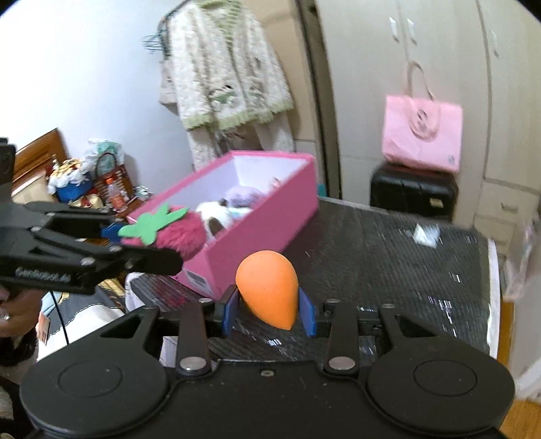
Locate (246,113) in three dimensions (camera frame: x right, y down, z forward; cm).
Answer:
(-8.6, -53.5, 101.5)

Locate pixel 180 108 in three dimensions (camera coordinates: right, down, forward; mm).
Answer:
(-350, -515, 895)

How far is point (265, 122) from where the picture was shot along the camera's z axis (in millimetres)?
1133

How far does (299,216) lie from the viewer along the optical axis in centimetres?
43.1

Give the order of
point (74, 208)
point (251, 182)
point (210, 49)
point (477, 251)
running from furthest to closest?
point (210, 49), point (251, 182), point (477, 251), point (74, 208)

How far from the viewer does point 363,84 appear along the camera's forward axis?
85.9 centimetres

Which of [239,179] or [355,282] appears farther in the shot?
[239,179]

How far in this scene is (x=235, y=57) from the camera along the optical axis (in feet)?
3.012

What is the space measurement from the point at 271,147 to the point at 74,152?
1.123 meters

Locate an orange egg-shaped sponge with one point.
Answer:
[268, 290]

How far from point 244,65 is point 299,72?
0.293 metres

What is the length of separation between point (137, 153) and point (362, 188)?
1299 millimetres

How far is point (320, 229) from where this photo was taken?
0.444 metres

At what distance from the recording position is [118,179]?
1126mm

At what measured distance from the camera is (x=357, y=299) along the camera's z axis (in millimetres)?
307

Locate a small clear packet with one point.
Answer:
(425, 234)

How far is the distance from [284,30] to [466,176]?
1.098 m

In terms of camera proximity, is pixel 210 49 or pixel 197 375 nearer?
pixel 197 375

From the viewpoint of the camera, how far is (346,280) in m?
0.338

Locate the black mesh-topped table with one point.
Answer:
(389, 243)
